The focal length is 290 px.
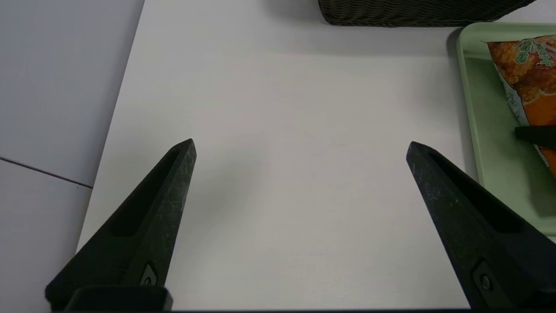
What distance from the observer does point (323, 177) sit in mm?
317

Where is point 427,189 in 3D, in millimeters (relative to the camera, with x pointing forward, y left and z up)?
(107, -56, -13)

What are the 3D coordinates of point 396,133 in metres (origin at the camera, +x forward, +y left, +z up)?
(0.331, -0.138, 0.027)

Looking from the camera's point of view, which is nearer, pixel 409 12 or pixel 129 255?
pixel 129 255

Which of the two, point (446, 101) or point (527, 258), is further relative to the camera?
point (446, 101)

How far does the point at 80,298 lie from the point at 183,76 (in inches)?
13.74

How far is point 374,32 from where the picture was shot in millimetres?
382

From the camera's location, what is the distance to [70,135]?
301 millimetres

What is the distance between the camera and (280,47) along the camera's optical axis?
0.378m

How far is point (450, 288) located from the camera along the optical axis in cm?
27.4

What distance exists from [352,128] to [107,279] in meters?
0.307

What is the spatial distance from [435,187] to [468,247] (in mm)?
23

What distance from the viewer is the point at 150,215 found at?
80mm

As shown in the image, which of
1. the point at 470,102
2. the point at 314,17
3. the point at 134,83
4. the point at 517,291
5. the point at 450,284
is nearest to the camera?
the point at 517,291

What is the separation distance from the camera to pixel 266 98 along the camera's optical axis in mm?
353

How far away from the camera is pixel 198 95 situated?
1.176 ft

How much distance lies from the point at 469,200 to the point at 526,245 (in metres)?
0.019

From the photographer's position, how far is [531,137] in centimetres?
30.0

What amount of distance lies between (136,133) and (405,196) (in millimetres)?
319

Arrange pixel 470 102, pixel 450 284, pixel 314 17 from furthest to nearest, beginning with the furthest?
pixel 314 17, pixel 470 102, pixel 450 284

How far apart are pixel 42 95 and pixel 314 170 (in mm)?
275

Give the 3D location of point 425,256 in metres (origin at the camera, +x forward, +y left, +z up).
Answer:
(0.285, -0.149, -0.101)

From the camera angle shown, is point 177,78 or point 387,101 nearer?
point 387,101
